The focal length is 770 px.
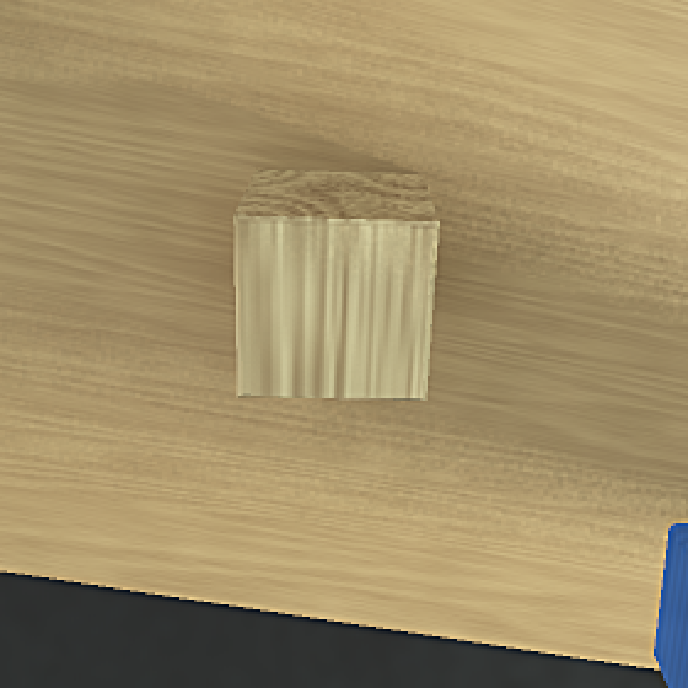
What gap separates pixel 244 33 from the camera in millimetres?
215

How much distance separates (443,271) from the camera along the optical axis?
0.248 meters

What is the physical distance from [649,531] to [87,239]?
0.227 meters

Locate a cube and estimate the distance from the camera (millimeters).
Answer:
(335, 286), 196 millimeters

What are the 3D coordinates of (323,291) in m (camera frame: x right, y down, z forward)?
(-0.005, -0.014, 0.196)

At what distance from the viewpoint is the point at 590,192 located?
0.775 ft

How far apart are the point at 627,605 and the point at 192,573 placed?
16.8 cm

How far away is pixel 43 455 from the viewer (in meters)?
0.281

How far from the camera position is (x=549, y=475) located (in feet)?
0.931

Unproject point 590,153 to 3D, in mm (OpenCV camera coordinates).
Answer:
(77, -59, 230)

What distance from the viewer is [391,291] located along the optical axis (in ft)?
0.644

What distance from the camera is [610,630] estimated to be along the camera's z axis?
317 mm

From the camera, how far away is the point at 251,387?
209 mm
